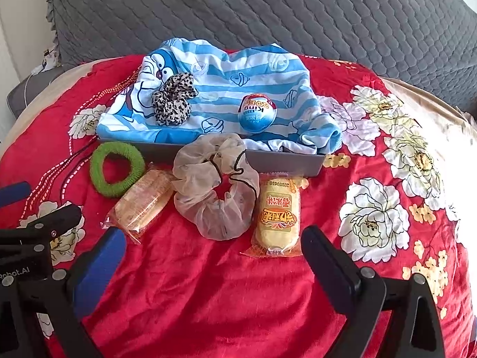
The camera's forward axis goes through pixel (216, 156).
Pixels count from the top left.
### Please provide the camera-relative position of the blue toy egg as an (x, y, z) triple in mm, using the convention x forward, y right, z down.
(266, 54, -69)

